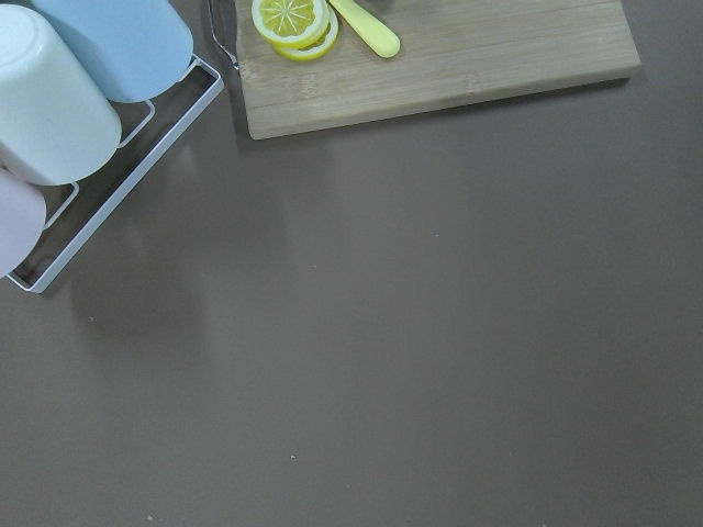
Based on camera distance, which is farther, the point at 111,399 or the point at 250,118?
the point at 250,118

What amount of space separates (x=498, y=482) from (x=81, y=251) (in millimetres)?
366

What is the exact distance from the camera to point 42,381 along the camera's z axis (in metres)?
0.387

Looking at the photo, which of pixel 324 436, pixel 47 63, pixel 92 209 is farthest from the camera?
pixel 92 209

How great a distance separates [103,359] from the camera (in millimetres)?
390

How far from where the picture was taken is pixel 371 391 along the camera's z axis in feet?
1.267

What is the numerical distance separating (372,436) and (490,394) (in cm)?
9.4

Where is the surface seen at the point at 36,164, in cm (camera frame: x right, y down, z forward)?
(-19.0, -6.2, 30.7)

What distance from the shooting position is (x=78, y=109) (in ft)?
0.990

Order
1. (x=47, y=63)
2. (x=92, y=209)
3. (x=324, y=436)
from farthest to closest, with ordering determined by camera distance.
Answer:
(x=92, y=209) → (x=324, y=436) → (x=47, y=63)

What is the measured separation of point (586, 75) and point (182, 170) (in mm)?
342

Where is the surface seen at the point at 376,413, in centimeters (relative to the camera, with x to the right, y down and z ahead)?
(1.8, 11.0, 38.3)

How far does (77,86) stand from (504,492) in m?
0.391

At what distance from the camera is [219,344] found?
1.289 feet

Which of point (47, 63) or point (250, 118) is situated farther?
point (250, 118)

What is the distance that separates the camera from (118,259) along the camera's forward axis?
1.329 feet

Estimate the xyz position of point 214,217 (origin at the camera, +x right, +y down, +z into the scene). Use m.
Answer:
(-0.111, -0.039, 0.412)

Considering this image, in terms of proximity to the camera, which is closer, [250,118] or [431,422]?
[431,422]

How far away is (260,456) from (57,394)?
16.1 cm

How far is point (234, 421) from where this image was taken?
0.382 m

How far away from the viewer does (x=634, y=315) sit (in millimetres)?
398

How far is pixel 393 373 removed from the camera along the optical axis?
389mm

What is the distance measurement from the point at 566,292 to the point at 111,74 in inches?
14.09
